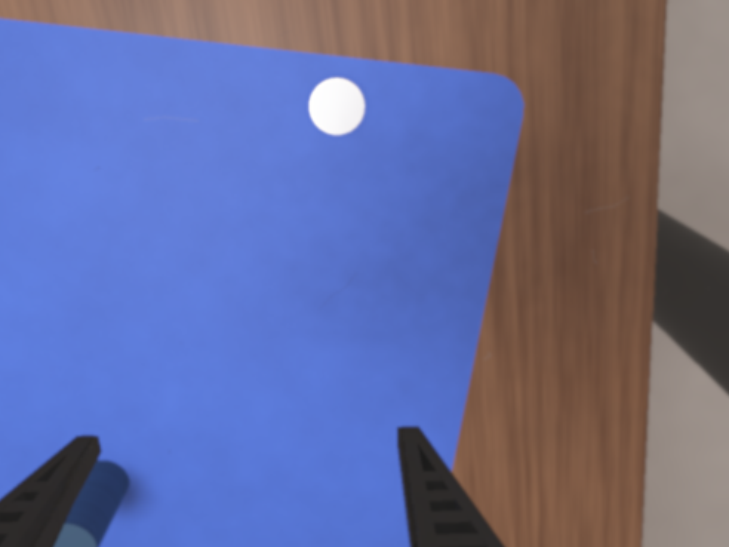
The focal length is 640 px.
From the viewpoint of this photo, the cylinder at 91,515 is 30.4 centimeters away.
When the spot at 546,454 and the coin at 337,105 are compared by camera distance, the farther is the spot at 546,454.
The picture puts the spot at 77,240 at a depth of 29.5 centimeters.
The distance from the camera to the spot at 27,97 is 27.2 centimeters.
